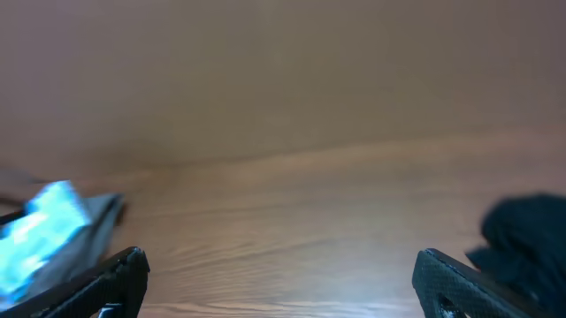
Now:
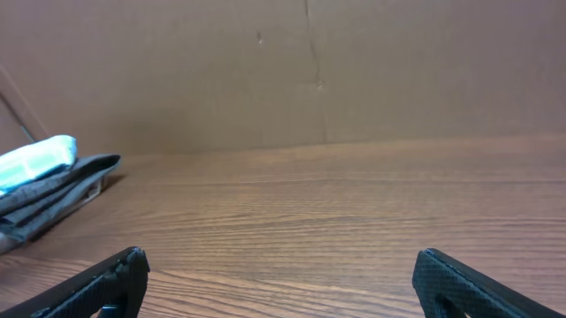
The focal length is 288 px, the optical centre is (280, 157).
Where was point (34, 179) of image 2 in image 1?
[65, 244]
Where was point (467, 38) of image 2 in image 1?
[401, 77]
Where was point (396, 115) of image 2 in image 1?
[349, 129]
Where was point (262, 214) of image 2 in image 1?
[261, 241]
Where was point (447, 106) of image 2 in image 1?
[387, 120]
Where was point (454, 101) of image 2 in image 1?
[392, 116]
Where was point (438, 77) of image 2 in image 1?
[380, 103]
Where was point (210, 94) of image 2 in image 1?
[186, 128]
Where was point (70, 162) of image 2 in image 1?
[87, 223]
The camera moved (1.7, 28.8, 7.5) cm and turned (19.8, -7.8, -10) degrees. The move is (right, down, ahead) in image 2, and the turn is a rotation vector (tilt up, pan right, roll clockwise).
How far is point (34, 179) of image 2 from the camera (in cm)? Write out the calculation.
Match in image 1: (65, 244)
Lens distortion: small
With the camera's turn undone = (65, 244) rotated by (-19.8, 7.8, 10) degrees = (74, 313)
Shift in y = 313 - 179 = 134 px
Pixels from centre = 313 - 157 = 156 px
Depth = (focal length * move down - pixels from centre * move ahead) / shift = (288 * 28.8 - 156 * 7.5) / 134 = (8294.4 - 1170) / 134 = 7124.4 / 134 = 53.2 cm
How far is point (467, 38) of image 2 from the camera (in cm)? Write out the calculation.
Match in image 1: (401, 77)
Lens distortion: small
With the camera's turn undone = (401, 77) rotated by (-19.8, 7.8, 10) degrees = (451, 203)
Shift in y = 203 - 38 = 165 px
Pixels from centre = 203 - 157 = 46 px
Depth = (focal length * move down - pixels from centre * move ahead) / shift = (288 * 28.8 - 46 * 7.5) / 165 = (8294.4 - 345) / 165 = 7949.4 / 165 = 48.2 cm
